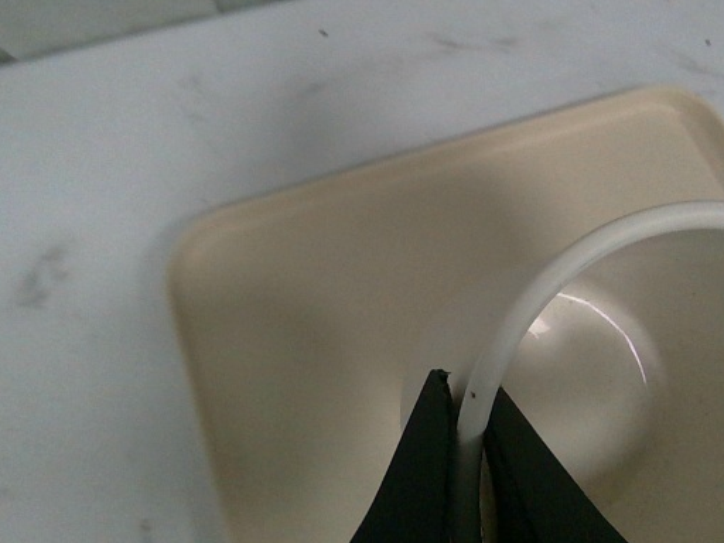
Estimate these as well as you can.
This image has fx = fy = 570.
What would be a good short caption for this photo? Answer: Black gripper at the rim of a white bowl
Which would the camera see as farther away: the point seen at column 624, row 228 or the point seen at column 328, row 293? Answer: The point seen at column 328, row 293.
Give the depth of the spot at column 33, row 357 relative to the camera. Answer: Approximately 0.252 metres.
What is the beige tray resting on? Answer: A white surface with grey marks
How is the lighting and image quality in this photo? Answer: The photo is dim, grainy and a little soft, with a bright reflection inside the round white dish.
